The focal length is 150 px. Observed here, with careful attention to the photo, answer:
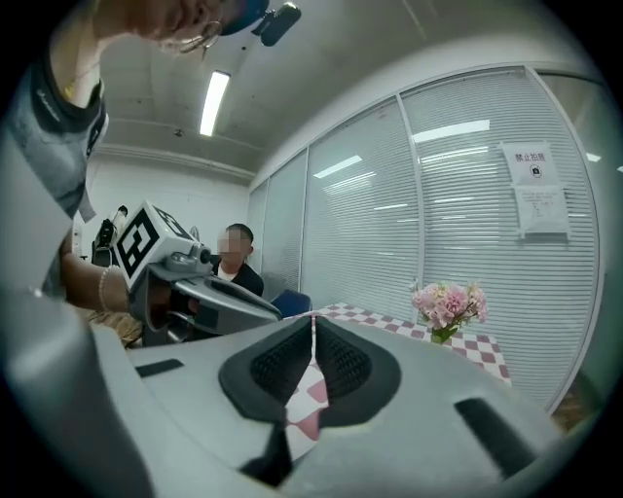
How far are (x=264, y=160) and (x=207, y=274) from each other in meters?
3.306

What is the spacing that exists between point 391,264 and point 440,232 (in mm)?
337

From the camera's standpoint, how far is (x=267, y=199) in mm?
2401

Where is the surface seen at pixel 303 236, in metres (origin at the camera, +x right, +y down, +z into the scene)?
(-0.114, -0.093, 1.553)

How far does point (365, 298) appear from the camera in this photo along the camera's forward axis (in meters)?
0.960

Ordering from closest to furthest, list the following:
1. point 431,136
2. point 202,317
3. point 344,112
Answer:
point 202,317, point 431,136, point 344,112

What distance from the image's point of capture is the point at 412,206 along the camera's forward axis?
764 millimetres

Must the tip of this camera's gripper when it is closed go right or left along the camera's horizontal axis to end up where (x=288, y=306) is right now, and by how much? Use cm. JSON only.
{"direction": "left", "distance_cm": 18.1}

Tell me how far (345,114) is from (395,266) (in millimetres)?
1502

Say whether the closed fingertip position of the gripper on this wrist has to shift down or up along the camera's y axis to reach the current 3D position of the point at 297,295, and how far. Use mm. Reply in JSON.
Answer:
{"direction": "down", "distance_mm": 326}

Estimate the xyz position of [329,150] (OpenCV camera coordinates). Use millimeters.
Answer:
(158, -969, 1329)

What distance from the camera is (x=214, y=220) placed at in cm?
292.6

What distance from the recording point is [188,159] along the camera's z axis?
2.137 meters

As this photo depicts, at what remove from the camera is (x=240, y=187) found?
3.321 meters

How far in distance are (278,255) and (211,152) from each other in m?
3.051

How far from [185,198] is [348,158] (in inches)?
135.95

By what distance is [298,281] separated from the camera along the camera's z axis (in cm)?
157.2

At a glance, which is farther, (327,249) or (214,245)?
(214,245)

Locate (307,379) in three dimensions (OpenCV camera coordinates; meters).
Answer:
(-0.020, 0.406, 0.349)

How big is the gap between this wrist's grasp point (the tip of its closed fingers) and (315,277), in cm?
128.6

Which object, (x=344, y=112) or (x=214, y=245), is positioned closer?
(x=344, y=112)

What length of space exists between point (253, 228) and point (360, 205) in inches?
95.29

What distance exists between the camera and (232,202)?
3.172 metres

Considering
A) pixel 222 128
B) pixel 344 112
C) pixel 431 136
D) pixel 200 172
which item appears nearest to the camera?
pixel 431 136

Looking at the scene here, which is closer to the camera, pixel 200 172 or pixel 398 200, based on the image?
pixel 398 200

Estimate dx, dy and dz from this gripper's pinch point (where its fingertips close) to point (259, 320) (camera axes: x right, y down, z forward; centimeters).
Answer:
(-4.1, 1.4, 1.0)

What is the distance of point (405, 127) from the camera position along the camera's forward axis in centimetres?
75.9
